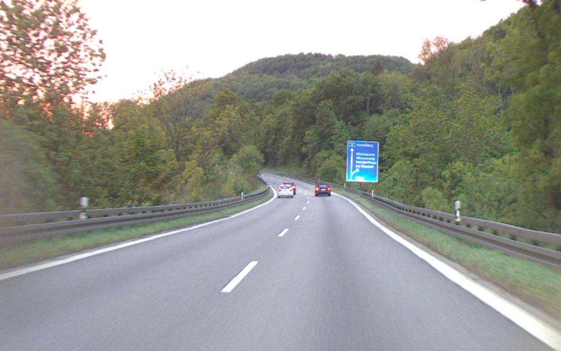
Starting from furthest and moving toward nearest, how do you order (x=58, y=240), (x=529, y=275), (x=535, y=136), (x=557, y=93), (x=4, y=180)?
(x=535, y=136) > (x=557, y=93) > (x=4, y=180) > (x=58, y=240) > (x=529, y=275)

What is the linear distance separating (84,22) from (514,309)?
3944 centimetres

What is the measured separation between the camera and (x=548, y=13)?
3780 centimetres

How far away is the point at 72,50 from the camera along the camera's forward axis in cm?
4605

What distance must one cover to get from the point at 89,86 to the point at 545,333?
39780 millimetres

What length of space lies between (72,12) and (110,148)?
275 inches

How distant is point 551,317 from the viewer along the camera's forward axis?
11245 millimetres

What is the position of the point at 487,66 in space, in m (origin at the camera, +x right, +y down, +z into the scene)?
(10.20, -5.13, 44.74)

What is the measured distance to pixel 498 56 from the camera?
44210 mm

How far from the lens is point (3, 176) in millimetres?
28370

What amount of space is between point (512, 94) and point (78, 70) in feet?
78.1

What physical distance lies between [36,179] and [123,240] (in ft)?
21.7

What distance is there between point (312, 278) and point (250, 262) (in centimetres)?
335

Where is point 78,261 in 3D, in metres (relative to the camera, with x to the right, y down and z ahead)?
(-4.15, 1.69, 19.31)

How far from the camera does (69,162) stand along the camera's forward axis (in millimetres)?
45931

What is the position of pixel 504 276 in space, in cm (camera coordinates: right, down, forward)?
(391, 167, 1582)

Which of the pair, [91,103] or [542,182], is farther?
[91,103]

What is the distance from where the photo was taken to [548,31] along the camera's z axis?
3498 cm

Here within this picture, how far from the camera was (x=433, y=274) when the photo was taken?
17.2 metres

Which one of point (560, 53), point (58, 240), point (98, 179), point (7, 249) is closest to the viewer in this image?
point (7, 249)

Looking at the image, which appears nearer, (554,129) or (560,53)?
(554,129)

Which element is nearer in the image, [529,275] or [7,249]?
[529,275]

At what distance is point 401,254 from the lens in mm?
22012
